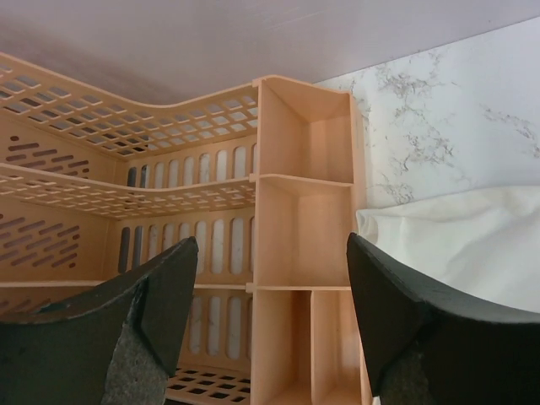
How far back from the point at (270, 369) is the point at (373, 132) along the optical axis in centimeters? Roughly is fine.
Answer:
The gap is 8 cm.
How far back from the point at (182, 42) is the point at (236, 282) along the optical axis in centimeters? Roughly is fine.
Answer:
The gap is 5 cm.
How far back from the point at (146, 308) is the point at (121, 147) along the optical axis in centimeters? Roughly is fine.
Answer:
The gap is 30 cm.
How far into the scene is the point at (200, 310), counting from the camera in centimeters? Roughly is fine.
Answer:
The camera is 34 cm from the point at (200, 310).
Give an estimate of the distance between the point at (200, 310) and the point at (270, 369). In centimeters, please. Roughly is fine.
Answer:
~14 cm
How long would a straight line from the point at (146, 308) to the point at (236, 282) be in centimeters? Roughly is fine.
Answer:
Around 25 cm, point to point.
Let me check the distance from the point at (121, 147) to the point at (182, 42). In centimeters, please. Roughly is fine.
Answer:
About 17 cm apart.
